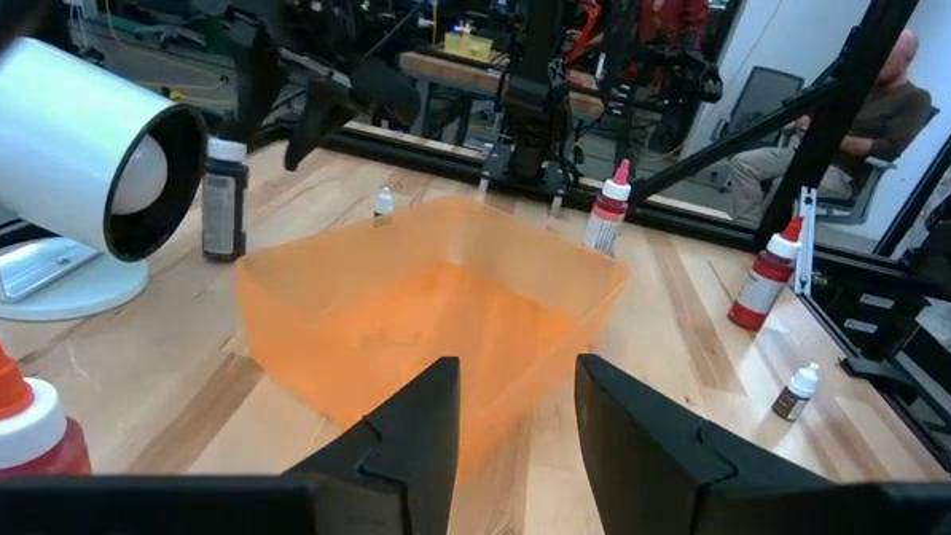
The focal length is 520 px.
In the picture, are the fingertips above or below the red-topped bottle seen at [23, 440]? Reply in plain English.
In the picture, the fingertips are above the red-topped bottle seen at [23, 440].
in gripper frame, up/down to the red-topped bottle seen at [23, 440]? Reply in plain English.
About 0.04 m down.
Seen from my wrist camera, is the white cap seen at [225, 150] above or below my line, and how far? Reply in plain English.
Shift 0.02 m up to line up.
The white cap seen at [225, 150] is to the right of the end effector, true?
No.
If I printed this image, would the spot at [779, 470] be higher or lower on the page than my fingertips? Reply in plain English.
The spot at [779, 470] is lower in the image.
